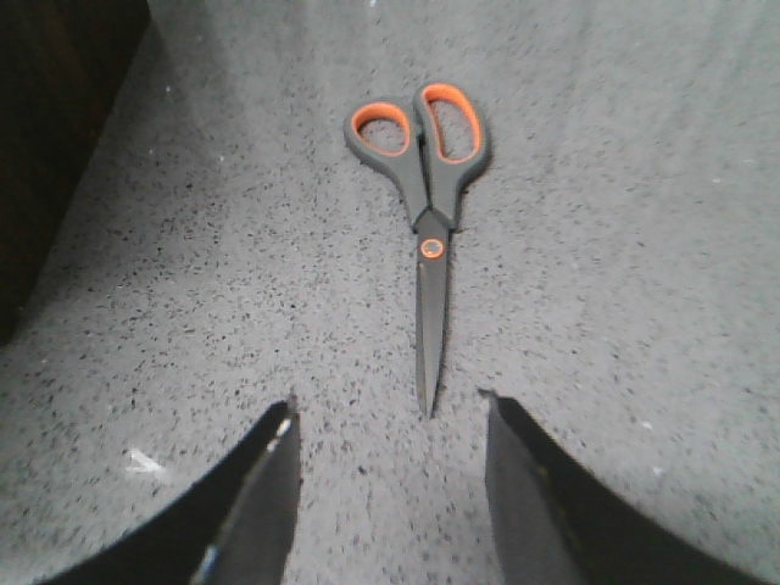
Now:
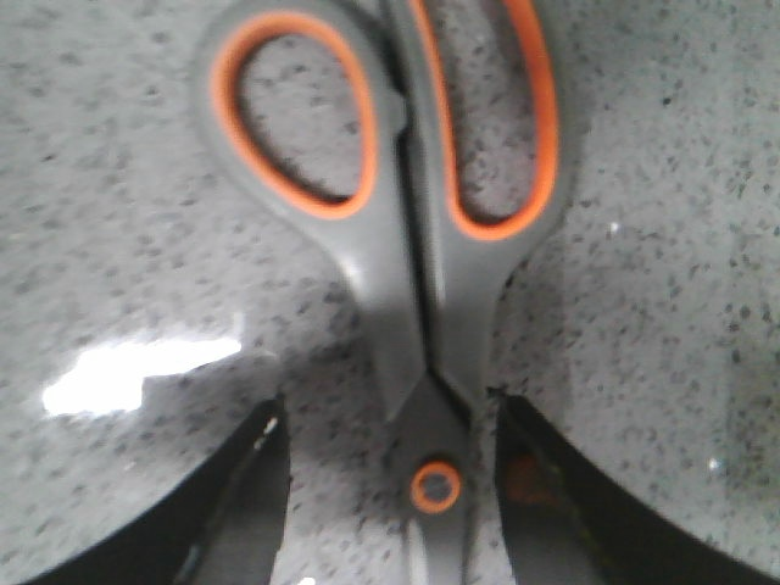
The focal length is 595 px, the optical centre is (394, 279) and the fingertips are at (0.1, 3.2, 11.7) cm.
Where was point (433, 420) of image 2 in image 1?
[431, 224]
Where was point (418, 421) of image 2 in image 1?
[425, 223]
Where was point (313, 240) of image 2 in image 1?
[383, 166]
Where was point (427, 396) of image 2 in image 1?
[428, 215]
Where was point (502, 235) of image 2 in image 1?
[459, 161]
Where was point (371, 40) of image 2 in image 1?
[409, 113]
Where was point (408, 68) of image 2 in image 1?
[423, 118]
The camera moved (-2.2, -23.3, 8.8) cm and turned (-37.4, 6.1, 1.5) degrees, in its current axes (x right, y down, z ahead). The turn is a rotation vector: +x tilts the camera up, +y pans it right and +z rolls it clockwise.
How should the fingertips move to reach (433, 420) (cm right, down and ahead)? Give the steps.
Same point in image 1: (431, 224)
Lens distortion: small
Corrected for the turn = (431, 224) rotated by (37.4, -6.1, -1.5) degrees = (358, -270)
Shift in y = -270 - 420 = -690 px
Pixels from centre = -270 - 279 = -549 px
Depth = (focal length * move down - pixels from centre * move ahead) / shift = (595 * (-23.3) - (-549) * 8.8) / (-690) = (-13863.5 - (-4831.2)) / (-690) = -9032.3 / (-690) = 13.1 cm
Right of the camera = (x - centre x) * depth / focal length = (433 - 394) * 13.1 / 595 = 0.9 cm
Down from the camera = (y - centre y) * depth / focal length = (420 - 279) * 13.1 / 595 = 3.1 cm
From the fingertips = (right, down, depth) - fingertips = (0.9, 3.1, 13.1) - (0.1, 3.2, 11.7) = (0.8, -0.1, 1.4) cm
Between the fingers? maybe
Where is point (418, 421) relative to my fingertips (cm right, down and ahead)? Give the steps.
Same point in image 1: (425, 223)
Lens distortion: small
Corrected for the turn = (425, 223) rotated by (37.4, -6.1, -1.5) degrees = (350, -272)
Shift in y = -272 - 421 = -693 px
Pixels from centre = -272 - 279 = -551 px
Depth = (focal length * move down - pixels from centre * move ahead) / shift = (595 * (-23.3) - (-551) * 8.8) / (-693) = (-13863.5 - (-4848.8)) / (-693) = -9014.7 / (-693) = 13.0 cm
Right of the camera = (x - centre x) * depth / focal length = (418 - 394) * 13.0 / 595 = 0.5 cm
Down from the camera = (y - centre y) * depth / focal length = (421 - 279) * 13.0 / 595 = 3.1 cm
From the fingertips = (right, down, depth) - fingertips = (0.5, 3.1, 13.0) - (0.1, 3.2, 11.7) = (0.4, -0.1, 1.3) cm
Between the fingers? maybe
